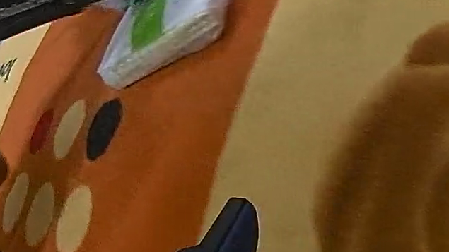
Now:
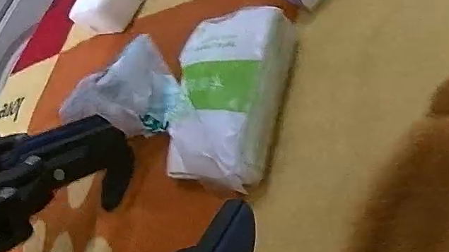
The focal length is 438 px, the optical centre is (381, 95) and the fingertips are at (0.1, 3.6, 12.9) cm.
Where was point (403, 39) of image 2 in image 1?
out of view
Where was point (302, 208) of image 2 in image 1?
[279, 150]
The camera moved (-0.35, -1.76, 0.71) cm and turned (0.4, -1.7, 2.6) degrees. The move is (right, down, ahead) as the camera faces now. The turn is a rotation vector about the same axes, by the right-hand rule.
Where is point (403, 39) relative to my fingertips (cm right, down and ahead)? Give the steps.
Match in image 1: out of view, so can't triangulate
Estimated depth ≈ 17.5 cm
Right of the camera = (x - centre x) · depth / focal length = (403 - 381) · 17.5 / 438 = 0.9 cm
Down from the camera = (y - centre y) · depth / focal length = (39 - 95) · 17.5 / 438 = -2.2 cm
From the fingertips = (right, down, depth) - fingertips = (0.9, -2.2, 17.5) - (0.1, 3.6, 12.9) = (0.8, -5.8, 4.6) cm
Between the fingers? no
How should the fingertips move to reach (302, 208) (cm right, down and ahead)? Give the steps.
Match in image 1: (279, 150)
Lens distortion: small
Corrected for the turn = (279, 150) rotated by (-0.4, 1.7, -2.6) degrees = (295, 157)
Parallax in y = 157 - 208 = -51 px
Pixels from centre = 157 - 95 = 62 px
Depth = (focal length · move down - pixels from centre · move ahead) / parallax = (438 · (-1.76) - 62 · 0.71) / (-51) = (-770.88 - 44.02) / (-51) = -814.9 / (-51) = 16.0 cm
Right of the camera ≈ -3.0 cm
Down from the camera ≈ 4.3 cm
From the fingertips = (right, down, depth) - fingertips = (-3.0, 4.3, 16.0) - (0.1, 3.6, 12.9) = (-3.1, 0.7, 3.1) cm
Between the fingers? no
